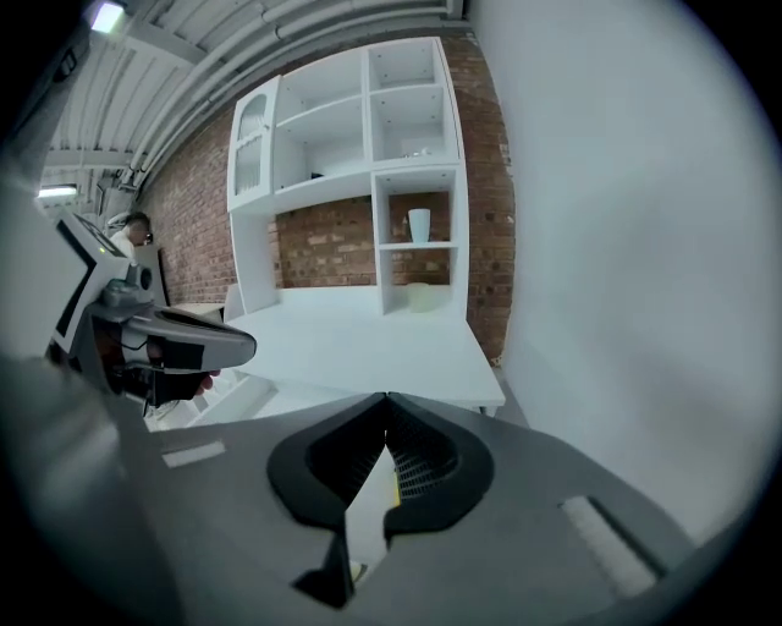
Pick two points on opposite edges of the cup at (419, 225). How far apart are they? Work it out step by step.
Real size ~ 11.9 cm
Opposite edges: (419, 209), (419, 242)
Size in pixels = 242 - 209 = 33 px
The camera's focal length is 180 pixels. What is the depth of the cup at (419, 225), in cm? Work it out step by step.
Distance from the camera = focal length * real size / size in pixels = 180 * 11.9 / 33 = 64.9 cm
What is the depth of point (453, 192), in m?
0.564
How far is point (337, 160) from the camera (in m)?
0.736
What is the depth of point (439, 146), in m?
0.643
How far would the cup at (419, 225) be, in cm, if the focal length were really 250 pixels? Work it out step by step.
Distance from the camera = focal length * real size / size in pixels = 250 * 11.9 / 33 = 90.2 cm
